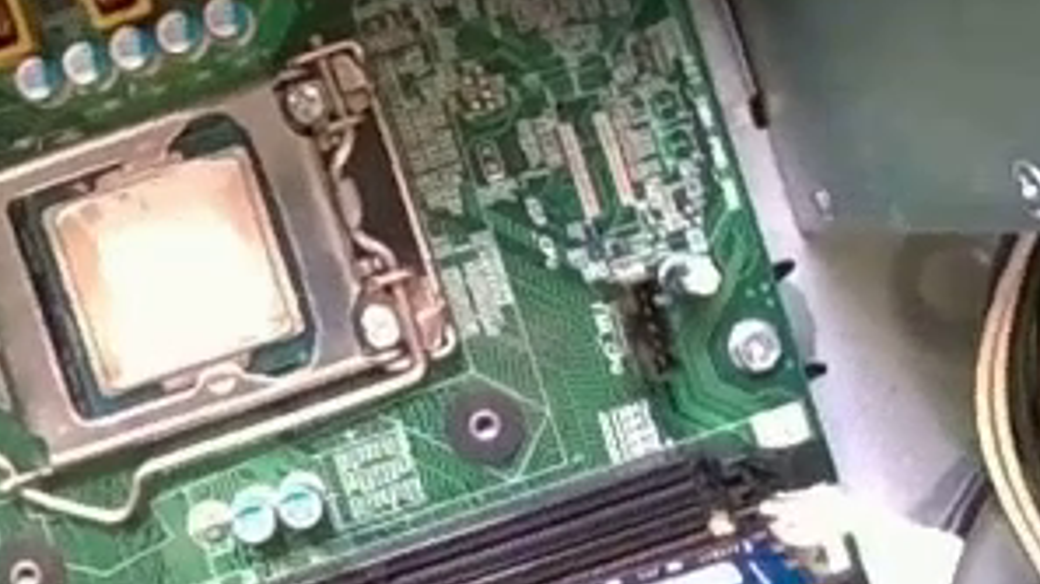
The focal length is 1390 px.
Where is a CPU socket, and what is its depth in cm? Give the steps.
Position in the image: (187, 285)
Edges: (123, 130), (243, 443)
Apparent size = sqrt((243 - 123)**2 + (443 - 130)**2) = 335 px
Real size ~ 5.1 cm
Distance from the camera = focal length * real size / apparent size = 1390 * 5.1 / 335 = 21.2 cm
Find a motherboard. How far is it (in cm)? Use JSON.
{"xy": [36, 190], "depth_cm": 20.8}
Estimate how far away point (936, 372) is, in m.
0.224
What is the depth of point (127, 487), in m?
0.214
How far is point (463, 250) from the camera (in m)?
0.213
